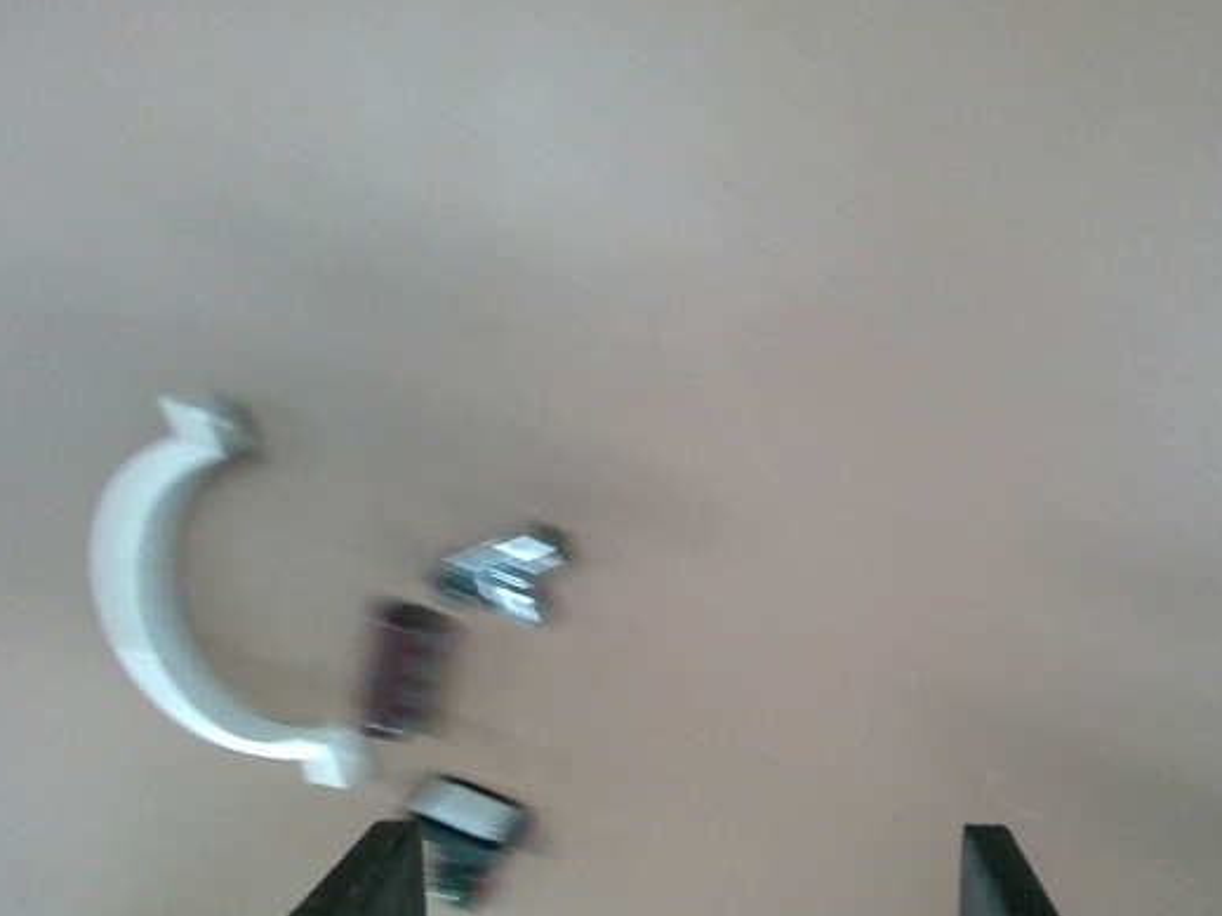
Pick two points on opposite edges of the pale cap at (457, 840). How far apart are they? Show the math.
True span ≈ 4.6 cm
Edges: (415, 819), (499, 861)
Span in pixels = sqrt((499 - 415)^2 + (861 - 819)^2) = 94 px
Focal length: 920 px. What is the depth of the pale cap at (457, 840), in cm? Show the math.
Depth = focal length * true span / span in pixels = 920 * 4.6 / 94 = 45.0 cm
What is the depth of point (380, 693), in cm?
42.7
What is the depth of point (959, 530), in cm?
38.4
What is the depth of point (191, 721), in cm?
45.6
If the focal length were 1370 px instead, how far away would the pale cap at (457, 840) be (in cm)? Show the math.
Depth = focal length * true span / span in pixels = 1370 * 4.6 / 94 = 67.0 cm
